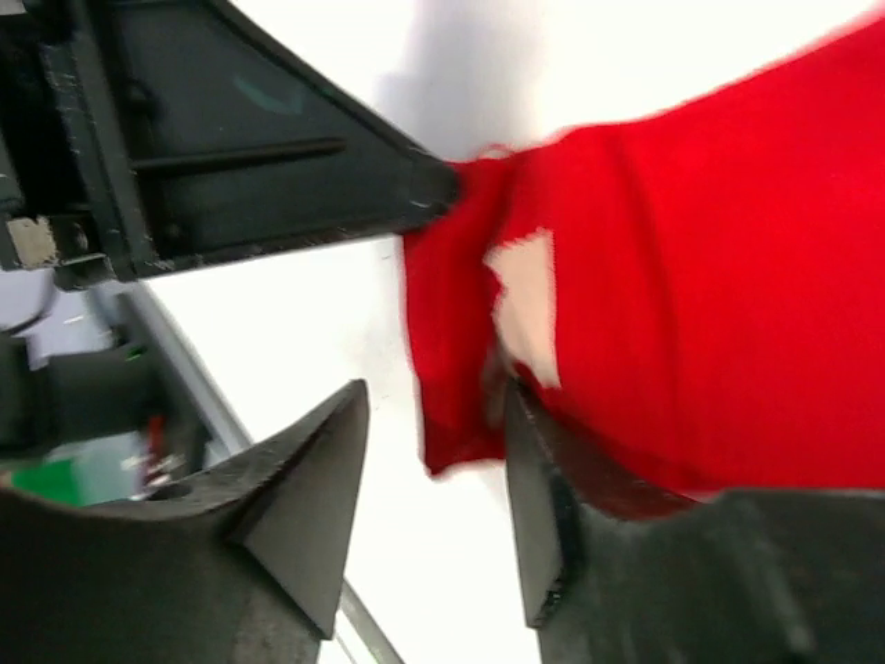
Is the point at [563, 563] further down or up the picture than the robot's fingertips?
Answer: Down
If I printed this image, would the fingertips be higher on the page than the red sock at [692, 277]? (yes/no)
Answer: No
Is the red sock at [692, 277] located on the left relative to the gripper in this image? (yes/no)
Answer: No
